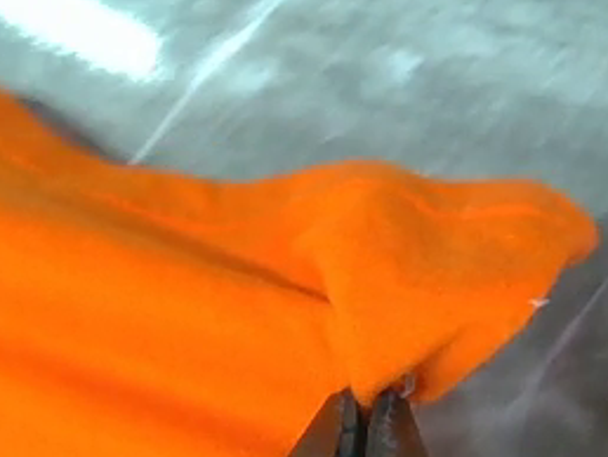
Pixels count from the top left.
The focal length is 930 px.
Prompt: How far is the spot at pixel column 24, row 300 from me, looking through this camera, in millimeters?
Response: 207 mm.

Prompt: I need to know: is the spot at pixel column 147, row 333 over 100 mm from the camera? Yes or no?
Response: Yes.

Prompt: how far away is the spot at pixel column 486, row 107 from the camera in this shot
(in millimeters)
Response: 236 mm.

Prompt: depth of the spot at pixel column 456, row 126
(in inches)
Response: 9.3 in.

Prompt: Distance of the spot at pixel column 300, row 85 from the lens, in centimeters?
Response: 23.7 cm.

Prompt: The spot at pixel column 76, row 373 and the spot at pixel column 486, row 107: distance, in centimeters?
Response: 11.8 cm.

